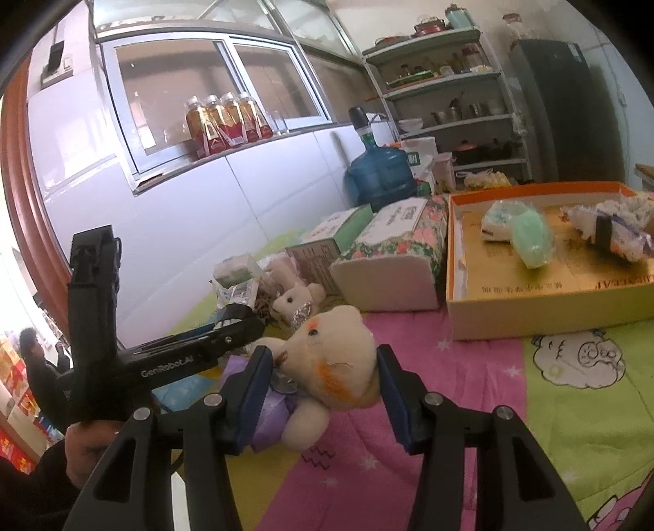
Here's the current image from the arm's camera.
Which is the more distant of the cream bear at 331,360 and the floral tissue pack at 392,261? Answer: The floral tissue pack is further.
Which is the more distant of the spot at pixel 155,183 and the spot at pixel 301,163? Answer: The spot at pixel 301,163 is further.
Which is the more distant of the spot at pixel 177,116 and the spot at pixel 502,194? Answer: The spot at pixel 177,116 is further.
